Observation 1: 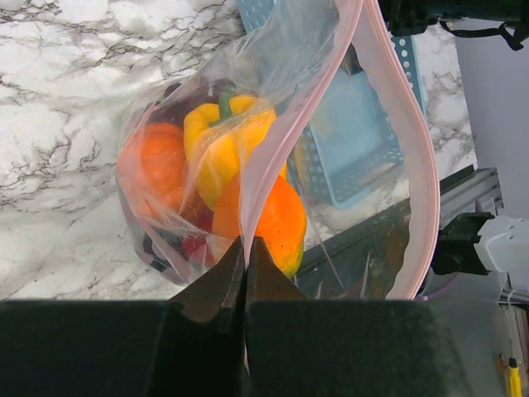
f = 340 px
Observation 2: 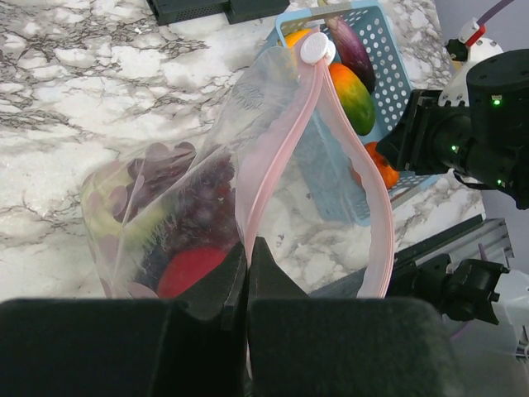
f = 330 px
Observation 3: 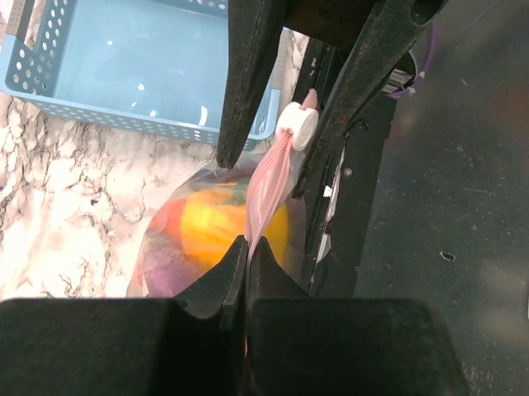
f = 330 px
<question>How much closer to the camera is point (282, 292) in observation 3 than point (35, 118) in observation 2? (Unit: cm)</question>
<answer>26.3 cm</answer>
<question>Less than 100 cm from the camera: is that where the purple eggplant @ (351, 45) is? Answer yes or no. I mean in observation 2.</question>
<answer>yes</answer>
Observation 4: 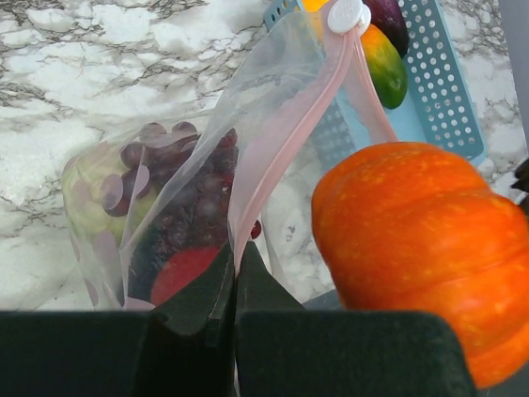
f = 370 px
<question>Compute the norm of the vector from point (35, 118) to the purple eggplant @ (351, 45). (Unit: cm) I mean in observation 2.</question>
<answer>42.7 cm</answer>
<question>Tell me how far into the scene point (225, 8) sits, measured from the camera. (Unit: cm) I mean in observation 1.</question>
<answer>42.3 cm</answer>
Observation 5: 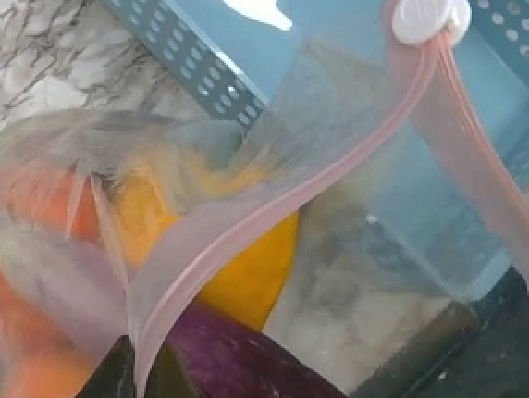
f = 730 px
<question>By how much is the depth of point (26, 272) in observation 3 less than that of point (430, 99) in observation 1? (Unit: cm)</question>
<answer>23.7 cm</answer>
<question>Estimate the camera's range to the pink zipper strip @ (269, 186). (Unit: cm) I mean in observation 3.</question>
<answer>12.1 cm</answer>
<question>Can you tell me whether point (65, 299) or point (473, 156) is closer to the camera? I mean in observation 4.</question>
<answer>point (65, 299)</answer>
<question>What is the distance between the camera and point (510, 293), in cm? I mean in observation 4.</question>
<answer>8.9 cm</answer>
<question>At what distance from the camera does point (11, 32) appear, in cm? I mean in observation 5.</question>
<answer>43.9 cm</answer>
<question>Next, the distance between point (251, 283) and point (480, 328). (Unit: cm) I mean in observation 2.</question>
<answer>76.5 cm</answer>
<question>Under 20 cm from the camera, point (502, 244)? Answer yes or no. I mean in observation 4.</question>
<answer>yes</answer>
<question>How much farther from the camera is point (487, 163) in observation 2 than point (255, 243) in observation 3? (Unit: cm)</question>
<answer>17.9 cm</answer>
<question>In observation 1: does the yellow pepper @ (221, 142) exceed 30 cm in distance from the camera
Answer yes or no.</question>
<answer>no</answer>
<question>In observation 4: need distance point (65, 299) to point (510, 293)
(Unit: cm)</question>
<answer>36.9 cm</answer>
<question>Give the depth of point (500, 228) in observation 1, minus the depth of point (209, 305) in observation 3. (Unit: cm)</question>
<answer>36.3 cm</answer>
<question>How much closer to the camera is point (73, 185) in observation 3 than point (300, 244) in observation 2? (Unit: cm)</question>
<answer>7.8 cm</answer>
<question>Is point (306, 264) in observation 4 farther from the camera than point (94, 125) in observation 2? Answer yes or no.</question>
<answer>yes</answer>
